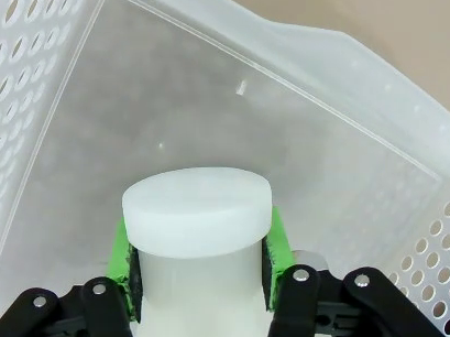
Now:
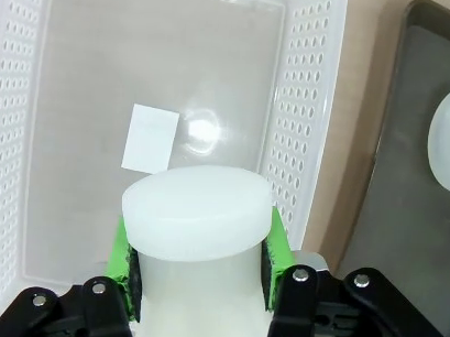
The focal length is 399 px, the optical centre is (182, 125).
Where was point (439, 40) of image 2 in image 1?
out of view
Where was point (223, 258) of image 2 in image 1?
moved
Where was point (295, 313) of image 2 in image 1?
on the gripper
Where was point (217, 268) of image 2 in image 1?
moved
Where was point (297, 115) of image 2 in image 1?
out of view
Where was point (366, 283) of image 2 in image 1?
on the gripper
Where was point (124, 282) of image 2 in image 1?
on the gripper
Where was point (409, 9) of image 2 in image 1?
out of view
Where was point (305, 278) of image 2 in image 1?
on the gripper
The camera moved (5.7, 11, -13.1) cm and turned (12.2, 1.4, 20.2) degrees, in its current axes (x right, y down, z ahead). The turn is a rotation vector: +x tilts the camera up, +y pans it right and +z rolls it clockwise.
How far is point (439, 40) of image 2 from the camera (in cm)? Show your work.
Same point in image 1: out of view, so can't triangulate
Estimated depth: about 31.8 cm
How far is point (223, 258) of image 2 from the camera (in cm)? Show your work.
Same point in image 1: it moved, so can't triangulate
Estimated depth: about 11.4 cm
